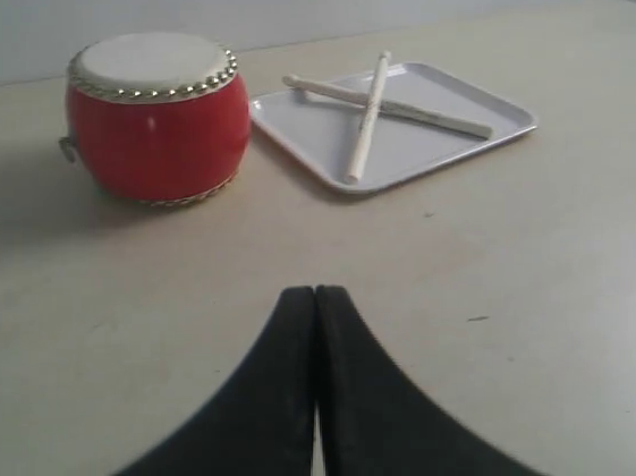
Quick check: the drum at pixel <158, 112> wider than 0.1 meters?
Yes.
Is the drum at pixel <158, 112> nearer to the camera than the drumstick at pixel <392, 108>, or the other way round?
For the drumstick at pixel <392, 108> versus the drum at pixel <158, 112>, closer to the camera is the drum.
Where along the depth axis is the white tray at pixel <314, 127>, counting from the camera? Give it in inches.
The camera sees the white tray at pixel <314, 127> at a depth of 21.7 inches.
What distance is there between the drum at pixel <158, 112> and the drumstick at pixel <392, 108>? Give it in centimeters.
A string stretched from the drum at pixel <158, 112> to the drumstick at pixel <392, 108> would measure 27.0 centimeters.
